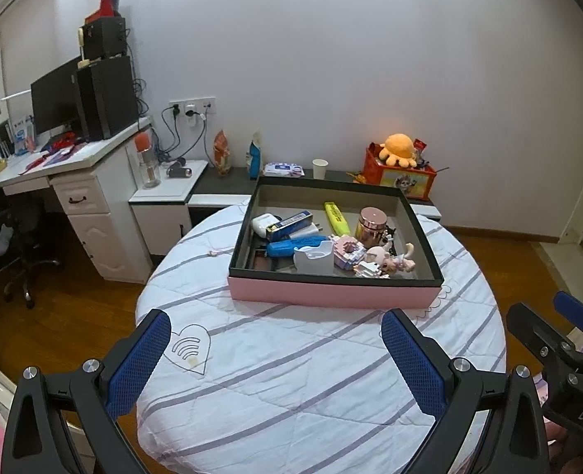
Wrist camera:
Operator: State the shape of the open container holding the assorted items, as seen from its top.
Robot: roughly rectangular
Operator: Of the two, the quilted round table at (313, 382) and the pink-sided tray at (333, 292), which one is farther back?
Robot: The pink-sided tray.
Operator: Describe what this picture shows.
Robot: A room with a white-covered table holding an open box of assorted items, with robot grippers at the lower edges and a cluttered desk and speakers behind.
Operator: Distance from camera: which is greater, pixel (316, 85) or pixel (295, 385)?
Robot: Pixel (316, 85).
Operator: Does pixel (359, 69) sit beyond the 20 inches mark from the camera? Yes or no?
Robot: Yes.
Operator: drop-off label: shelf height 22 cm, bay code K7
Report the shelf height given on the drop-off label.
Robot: 22 cm
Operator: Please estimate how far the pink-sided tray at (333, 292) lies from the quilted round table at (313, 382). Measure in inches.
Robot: Approx. 4.5 inches.
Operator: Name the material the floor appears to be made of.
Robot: brown wood
